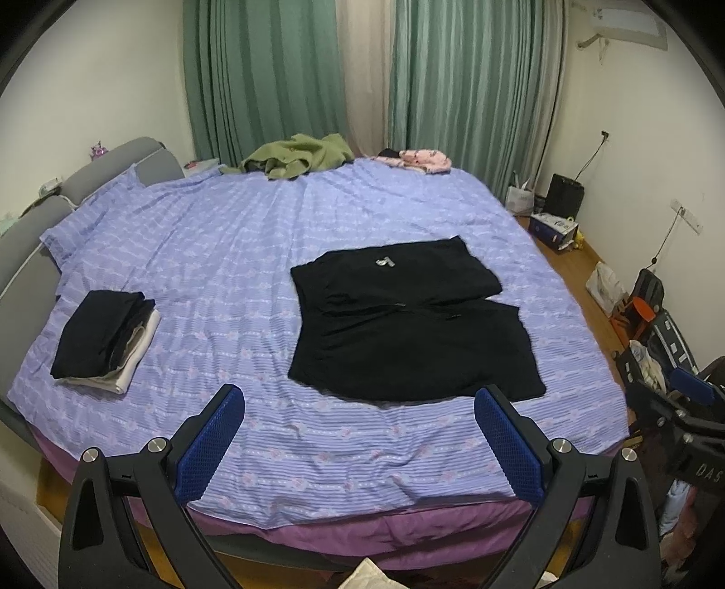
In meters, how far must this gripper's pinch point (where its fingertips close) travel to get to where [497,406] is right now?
0.065

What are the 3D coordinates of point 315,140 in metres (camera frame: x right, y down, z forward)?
(-0.239, -0.906, 1.301)

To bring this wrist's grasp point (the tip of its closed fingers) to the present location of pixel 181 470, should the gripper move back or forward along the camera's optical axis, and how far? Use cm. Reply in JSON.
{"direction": "back", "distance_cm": 7.0}

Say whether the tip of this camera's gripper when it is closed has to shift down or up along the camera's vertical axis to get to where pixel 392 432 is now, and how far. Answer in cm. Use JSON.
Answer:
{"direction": "down", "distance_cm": 17.4}

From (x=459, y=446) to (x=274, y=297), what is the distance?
0.502 m

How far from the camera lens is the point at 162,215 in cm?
90.4

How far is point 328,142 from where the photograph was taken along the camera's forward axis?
131.7 centimetres

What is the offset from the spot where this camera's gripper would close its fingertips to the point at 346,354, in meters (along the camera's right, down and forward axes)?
(-0.024, 0.053, 0.385)

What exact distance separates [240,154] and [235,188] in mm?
1228

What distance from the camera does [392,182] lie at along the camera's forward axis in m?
1.176

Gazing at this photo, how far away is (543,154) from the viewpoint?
192.4 cm

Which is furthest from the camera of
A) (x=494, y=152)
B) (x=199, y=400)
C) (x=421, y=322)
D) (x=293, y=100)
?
(x=494, y=152)

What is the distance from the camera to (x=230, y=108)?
1.691m

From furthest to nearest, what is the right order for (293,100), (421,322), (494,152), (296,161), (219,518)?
1. (494,152)
2. (293,100)
3. (296,161)
4. (421,322)
5. (219,518)

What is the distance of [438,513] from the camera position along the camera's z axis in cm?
35.8

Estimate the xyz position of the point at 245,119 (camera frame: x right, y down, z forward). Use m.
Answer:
(-0.964, -1.594, 1.819)

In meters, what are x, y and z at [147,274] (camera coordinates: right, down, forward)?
(-0.675, -0.104, 0.693)

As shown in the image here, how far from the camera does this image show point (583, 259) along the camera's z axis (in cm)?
179.4

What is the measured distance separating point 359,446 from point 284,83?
243.6cm

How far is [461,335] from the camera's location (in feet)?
1.824

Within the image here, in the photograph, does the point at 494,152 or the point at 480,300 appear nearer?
the point at 480,300

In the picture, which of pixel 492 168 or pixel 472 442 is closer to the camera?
pixel 472 442

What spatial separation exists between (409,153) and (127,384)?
1.638 m

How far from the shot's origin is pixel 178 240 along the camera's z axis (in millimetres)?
829

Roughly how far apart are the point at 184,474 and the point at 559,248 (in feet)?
8.101

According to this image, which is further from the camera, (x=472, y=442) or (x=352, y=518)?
(x=472, y=442)

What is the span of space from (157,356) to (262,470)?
0.372m
